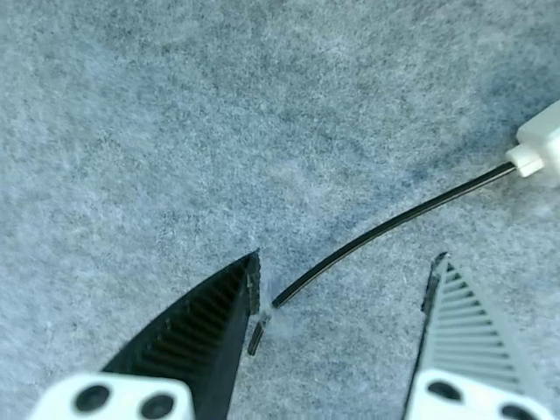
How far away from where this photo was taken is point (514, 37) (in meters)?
0.14

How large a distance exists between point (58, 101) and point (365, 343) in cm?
17.6

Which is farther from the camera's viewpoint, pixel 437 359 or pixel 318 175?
pixel 318 175

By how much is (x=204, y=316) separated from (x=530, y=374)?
0.07 metres

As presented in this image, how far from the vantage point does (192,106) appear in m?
0.17

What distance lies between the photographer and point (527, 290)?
157mm

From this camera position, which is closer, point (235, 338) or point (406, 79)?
point (235, 338)

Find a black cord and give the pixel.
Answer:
(386, 227)

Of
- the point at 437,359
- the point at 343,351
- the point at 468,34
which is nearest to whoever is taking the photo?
the point at 437,359

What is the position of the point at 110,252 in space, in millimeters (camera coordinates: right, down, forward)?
(-81, 20, 191)

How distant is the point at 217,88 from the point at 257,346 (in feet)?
0.38

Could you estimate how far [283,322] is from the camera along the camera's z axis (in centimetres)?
17.9

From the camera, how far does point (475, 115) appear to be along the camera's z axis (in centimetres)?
15.0

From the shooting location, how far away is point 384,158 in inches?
6.25

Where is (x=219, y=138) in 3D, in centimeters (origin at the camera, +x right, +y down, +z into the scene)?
(-2.5, -3.2, 17.1)

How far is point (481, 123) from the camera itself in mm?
151

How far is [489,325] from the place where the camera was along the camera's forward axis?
96mm

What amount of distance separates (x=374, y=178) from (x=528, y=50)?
71mm
